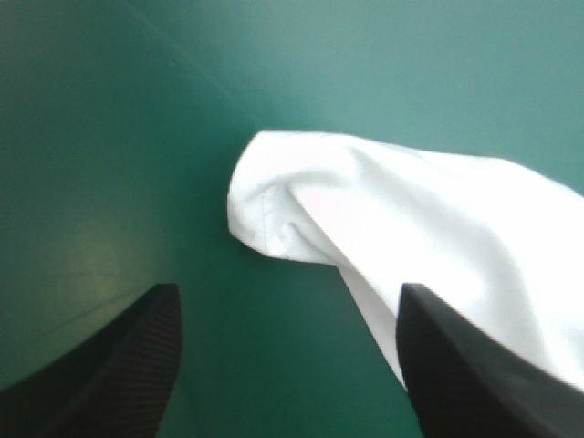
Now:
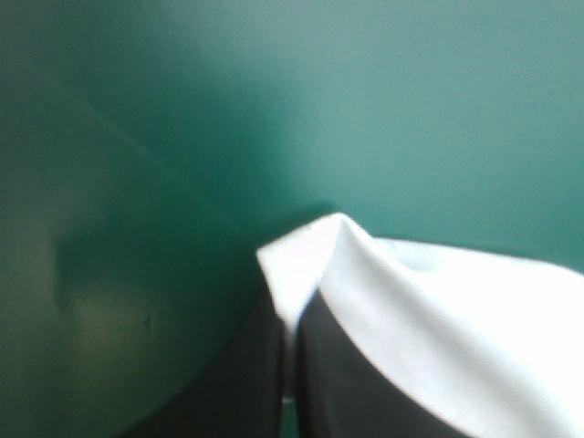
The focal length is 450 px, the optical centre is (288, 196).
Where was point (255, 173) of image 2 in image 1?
[280, 83]
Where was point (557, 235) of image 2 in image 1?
[512, 138]
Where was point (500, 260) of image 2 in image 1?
[466, 155]
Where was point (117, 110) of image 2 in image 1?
[185, 34]
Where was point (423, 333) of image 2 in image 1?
[405, 209]
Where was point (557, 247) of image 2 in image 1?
[513, 148]
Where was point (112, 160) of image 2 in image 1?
[181, 70]
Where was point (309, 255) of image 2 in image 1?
[319, 143]
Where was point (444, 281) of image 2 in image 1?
[422, 169]
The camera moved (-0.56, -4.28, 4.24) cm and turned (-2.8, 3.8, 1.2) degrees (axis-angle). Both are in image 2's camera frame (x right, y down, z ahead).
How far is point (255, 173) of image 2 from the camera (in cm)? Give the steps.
Same point in image 1: (280, 83)
Lens distortion: small
Without the rotation = (280, 83) rotated by (2.8, -3.8, -1.2) degrees = (247, 59)
Parallax in y = 59 - 173 = -114 px
Pixels from centre = 59 - 196 = -137 px
Depth = (focal length * move down - pixels from centre * move ahead) / parallax = (450 * (-4.28) - (-137) * 4.24) / (-114) = (-1926 - (-580.88)) / (-114) = -1345.12 / (-114) = 11.8 cm
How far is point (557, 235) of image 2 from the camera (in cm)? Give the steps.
Same point in image 1: (512, 138)
Lens distortion: small
Without the rotation = (512, 138) rotated by (2.8, -3.8, -1.2) degrees = (476, 113)
Parallax in y = 113 - 235 = -122 px
Pixels from centre = 113 - 196 = -83 px
Depth = (focal length * move down - pixels from centre * move ahead) / parallax = (450 * (-4.28) - (-83) * 4.24) / (-122) = (-1926 - (-351.92)) / (-122) = -1574.08 / (-122) = 12.9 cm
